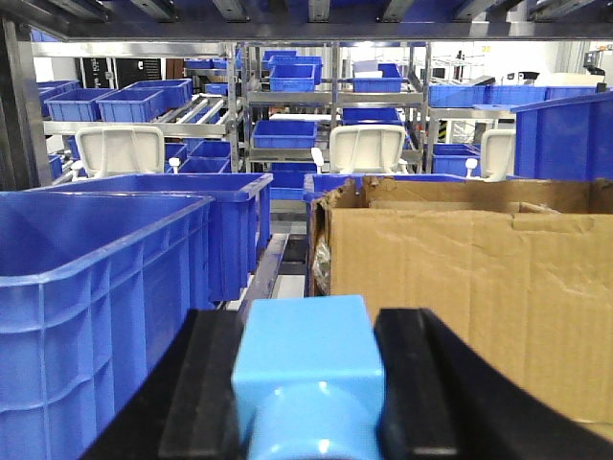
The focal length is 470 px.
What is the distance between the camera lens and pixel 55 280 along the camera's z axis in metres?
0.262

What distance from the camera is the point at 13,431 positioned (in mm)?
273

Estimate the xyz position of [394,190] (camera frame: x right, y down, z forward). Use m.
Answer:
(0.120, -0.036, 0.641)

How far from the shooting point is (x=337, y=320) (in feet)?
0.340

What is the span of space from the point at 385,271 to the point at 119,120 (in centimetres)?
297.2

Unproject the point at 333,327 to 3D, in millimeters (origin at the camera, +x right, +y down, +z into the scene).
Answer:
(6, 24, 101)

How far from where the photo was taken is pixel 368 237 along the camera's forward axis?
35.7 cm

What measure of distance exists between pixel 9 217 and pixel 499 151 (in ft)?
5.930

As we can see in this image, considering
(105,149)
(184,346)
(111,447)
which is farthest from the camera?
(105,149)

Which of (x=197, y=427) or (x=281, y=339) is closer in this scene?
(x=197, y=427)

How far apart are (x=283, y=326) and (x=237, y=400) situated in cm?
2.0

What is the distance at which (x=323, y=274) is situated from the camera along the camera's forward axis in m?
0.370

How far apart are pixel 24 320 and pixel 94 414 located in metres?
0.097

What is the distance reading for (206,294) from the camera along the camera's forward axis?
2.096 ft

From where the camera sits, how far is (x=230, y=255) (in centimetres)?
68.4

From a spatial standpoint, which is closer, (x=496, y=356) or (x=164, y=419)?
(x=164, y=419)

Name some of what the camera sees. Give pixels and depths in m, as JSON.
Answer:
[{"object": "light blue block", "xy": [304, 356], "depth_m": 0.091}, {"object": "blue bin", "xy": [96, 288], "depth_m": 0.314}, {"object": "cardboard box", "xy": [479, 278], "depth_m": 0.348}]

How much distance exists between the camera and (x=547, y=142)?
90.9 centimetres
